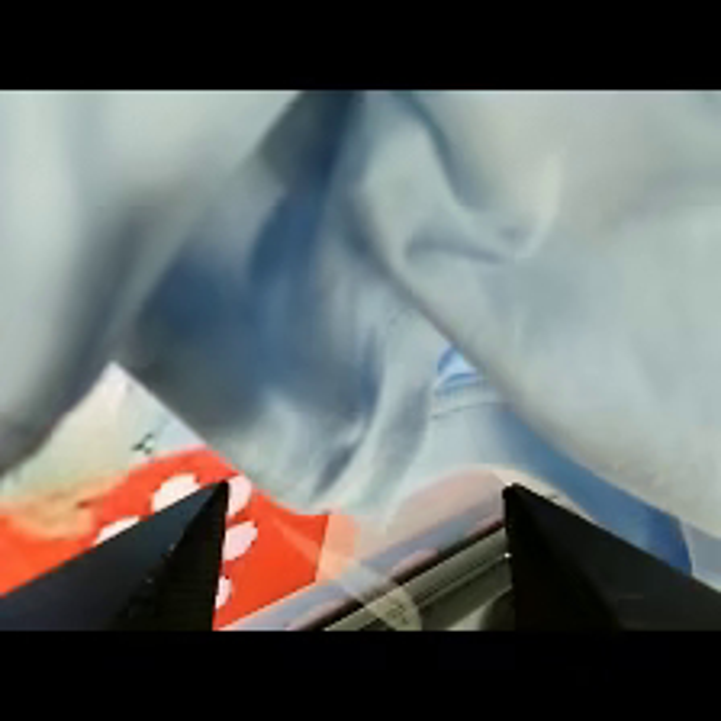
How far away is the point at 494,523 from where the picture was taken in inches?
13.28

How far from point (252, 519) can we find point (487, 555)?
16.4 cm

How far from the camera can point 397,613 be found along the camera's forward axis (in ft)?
1.028

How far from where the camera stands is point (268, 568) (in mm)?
237

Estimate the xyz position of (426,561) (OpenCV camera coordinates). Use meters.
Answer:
(0.036, 0.076, 0.312)

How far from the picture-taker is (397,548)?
291mm

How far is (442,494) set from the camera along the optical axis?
295mm

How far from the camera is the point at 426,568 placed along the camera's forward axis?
31.4 cm

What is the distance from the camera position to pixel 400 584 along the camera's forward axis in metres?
0.304

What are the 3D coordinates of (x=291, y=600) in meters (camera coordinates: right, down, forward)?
(-0.015, 0.075, 0.253)

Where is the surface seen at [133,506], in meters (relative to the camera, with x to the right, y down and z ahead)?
(-0.048, 0.032, 0.182)

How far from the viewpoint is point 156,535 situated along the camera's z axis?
93 mm

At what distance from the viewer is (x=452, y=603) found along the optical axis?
13.62 inches
